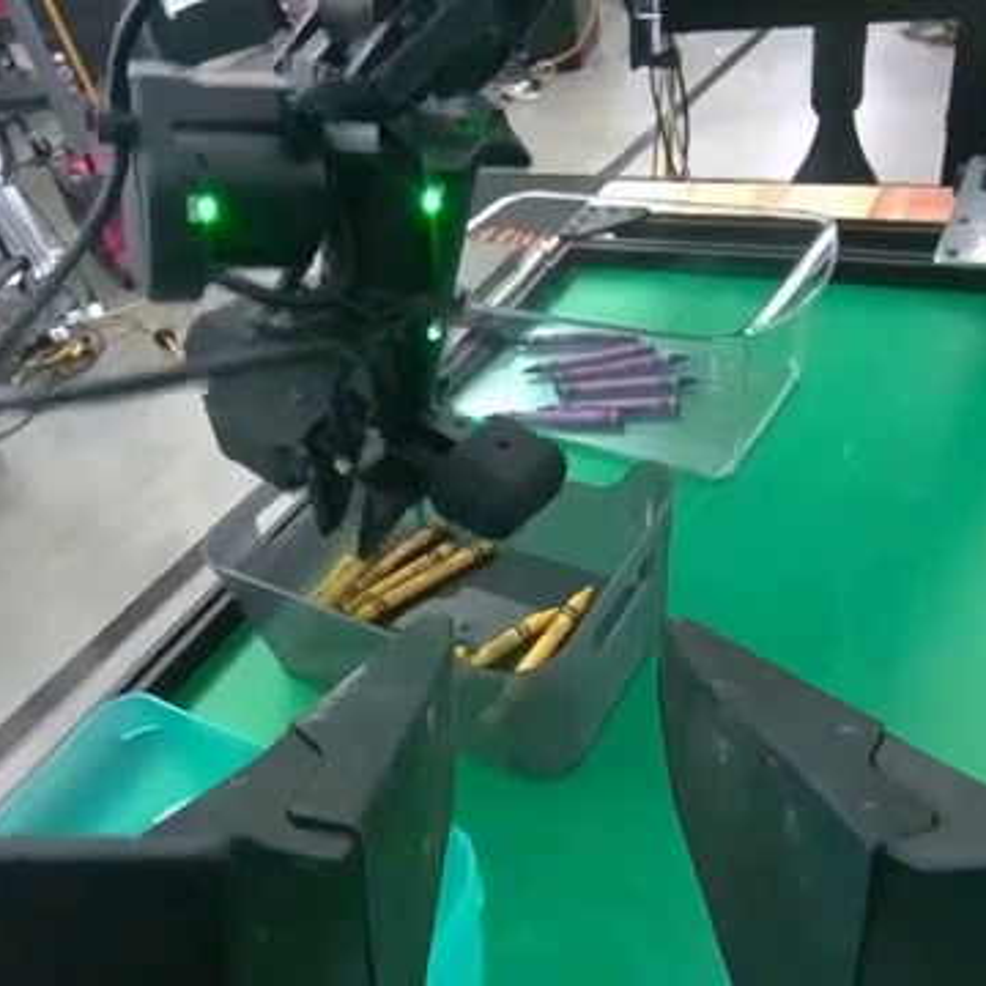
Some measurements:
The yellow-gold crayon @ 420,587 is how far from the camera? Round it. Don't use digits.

forty-seven centimetres

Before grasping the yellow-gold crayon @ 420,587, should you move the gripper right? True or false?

false

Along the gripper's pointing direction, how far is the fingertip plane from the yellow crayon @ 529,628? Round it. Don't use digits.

twenty-nine centimetres

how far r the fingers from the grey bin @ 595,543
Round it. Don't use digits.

thirty-five centimetres

